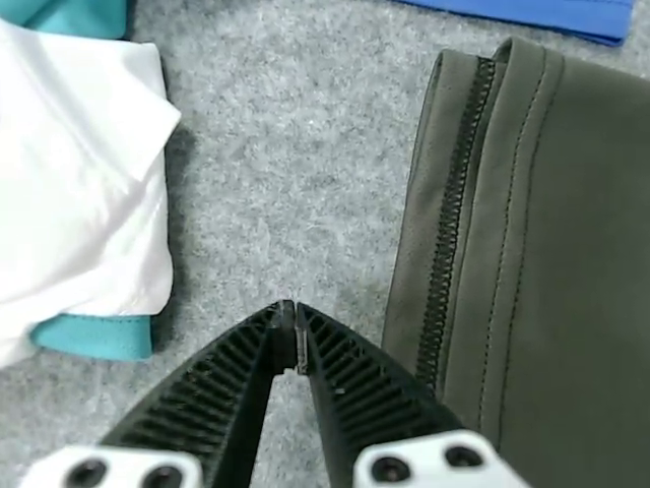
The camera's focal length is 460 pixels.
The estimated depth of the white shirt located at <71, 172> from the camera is 0.13 meters.
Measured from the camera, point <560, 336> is 0.15 meters away.
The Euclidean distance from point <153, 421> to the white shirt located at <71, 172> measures 0.08 meters.
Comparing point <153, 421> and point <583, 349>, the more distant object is point <583, 349>.
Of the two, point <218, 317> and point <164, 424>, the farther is point <218, 317>.
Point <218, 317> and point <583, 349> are 0.12 meters apart.
